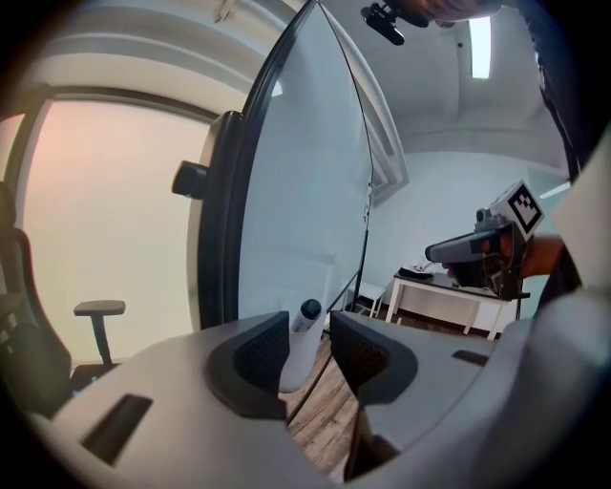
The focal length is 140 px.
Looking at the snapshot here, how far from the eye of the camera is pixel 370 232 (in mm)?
2177

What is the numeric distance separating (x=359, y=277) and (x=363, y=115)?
3.827ft

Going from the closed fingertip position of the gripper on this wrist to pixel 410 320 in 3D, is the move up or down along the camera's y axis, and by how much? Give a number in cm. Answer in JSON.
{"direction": "down", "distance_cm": 106.7}

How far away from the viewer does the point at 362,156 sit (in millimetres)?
647

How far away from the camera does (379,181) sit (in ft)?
6.635

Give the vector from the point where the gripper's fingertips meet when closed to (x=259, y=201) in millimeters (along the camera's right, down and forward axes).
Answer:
(-55, -94, 22)

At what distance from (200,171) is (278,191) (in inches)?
3.47

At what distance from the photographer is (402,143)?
1821 millimetres

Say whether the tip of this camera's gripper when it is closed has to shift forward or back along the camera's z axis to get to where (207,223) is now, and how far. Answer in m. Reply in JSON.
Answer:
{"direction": "back", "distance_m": 0.023}

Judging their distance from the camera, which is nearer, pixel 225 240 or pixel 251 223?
pixel 225 240

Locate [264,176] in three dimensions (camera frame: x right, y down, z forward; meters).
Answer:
(-0.043, -0.066, 0.132)

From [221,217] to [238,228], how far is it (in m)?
0.018

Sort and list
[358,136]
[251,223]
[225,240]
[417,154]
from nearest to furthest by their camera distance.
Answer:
[225,240], [251,223], [358,136], [417,154]

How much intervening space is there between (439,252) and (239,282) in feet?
0.888

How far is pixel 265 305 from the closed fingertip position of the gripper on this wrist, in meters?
0.081

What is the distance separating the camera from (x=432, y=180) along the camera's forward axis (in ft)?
5.131

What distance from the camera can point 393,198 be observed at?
6.400 feet

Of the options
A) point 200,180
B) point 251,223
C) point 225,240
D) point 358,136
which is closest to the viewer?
point 200,180

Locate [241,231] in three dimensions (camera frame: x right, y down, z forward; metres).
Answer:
(-0.056, -0.010, 0.114)

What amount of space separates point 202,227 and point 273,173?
3.60 inches

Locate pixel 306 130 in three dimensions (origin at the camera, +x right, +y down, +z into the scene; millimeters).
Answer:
(-2, -166, 180)

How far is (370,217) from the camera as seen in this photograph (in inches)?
86.24

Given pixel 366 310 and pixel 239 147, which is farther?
pixel 366 310

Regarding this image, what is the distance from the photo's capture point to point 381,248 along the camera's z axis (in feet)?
6.751

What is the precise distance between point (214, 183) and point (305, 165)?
146 mm

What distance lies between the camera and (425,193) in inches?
64.79

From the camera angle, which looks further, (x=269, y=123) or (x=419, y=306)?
(x=419, y=306)
